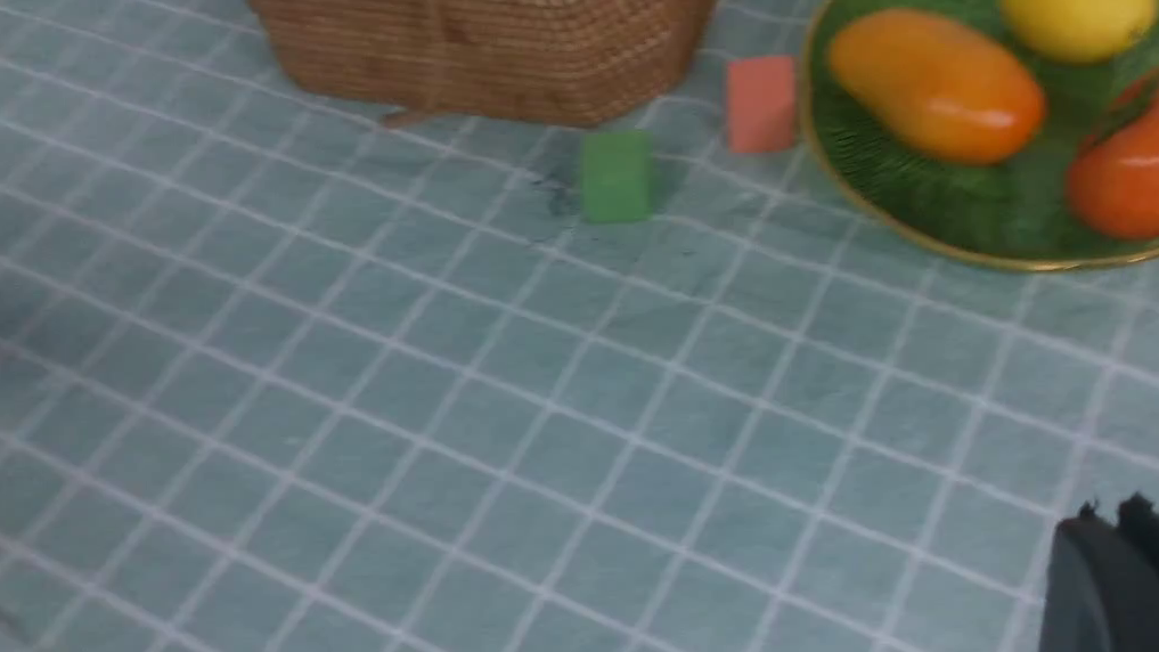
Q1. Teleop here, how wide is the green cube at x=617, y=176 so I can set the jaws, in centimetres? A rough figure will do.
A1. 4 centimetres

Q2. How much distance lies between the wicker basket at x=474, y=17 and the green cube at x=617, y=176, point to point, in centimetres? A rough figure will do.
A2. 12 centimetres

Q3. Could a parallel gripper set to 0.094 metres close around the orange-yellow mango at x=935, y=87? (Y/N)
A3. Y

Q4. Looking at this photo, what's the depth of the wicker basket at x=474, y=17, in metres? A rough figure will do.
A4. 0.57 metres

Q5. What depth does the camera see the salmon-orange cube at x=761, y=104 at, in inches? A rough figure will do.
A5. 22 inches

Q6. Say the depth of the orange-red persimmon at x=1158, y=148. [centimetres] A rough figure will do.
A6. 48 centimetres

